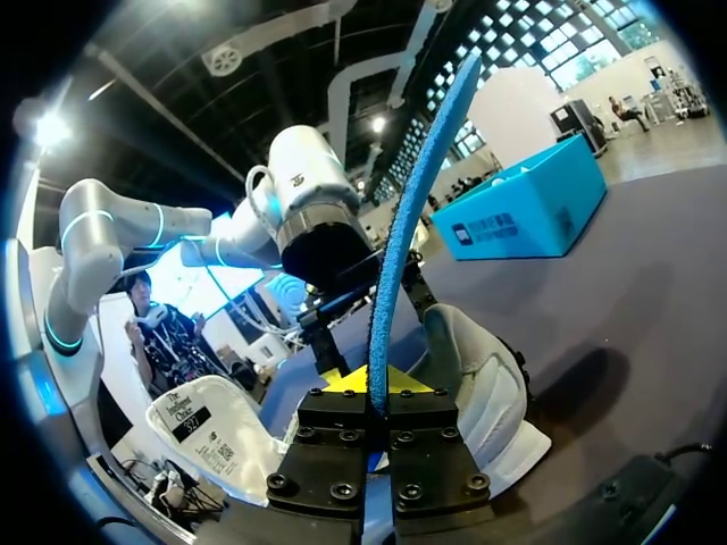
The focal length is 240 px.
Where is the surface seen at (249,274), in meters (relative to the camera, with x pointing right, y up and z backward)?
(-0.999, 0.039, -1.645)

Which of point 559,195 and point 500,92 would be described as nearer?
point 559,195

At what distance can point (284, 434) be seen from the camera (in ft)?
1.057

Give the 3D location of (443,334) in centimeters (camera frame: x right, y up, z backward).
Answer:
(3.5, -3.0, -12.5)

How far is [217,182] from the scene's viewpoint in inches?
178.87

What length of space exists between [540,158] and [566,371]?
55.7 cm

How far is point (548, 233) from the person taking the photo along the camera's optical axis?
295 mm

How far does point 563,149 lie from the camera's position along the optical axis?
0.935ft

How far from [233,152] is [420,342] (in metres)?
6.084

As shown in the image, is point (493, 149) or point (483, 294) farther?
point (493, 149)

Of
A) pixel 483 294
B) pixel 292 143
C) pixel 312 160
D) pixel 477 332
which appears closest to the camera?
pixel 477 332

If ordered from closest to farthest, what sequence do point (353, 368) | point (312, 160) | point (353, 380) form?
point (353, 380) < point (312, 160) < point (353, 368)

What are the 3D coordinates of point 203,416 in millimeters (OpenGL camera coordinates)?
(-110, -86, -101)

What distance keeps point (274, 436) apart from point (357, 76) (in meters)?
6.226

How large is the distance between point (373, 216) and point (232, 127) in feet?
15.424

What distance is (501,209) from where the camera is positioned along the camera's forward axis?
36.1cm

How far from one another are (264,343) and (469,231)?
441.2 centimetres

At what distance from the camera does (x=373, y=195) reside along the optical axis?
735.7 cm

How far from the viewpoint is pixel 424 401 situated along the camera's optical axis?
0.079 meters

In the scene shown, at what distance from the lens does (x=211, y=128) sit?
3.262 meters

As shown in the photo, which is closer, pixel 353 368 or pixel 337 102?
pixel 353 368

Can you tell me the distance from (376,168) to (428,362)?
26.565 ft

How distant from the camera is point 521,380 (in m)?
0.117
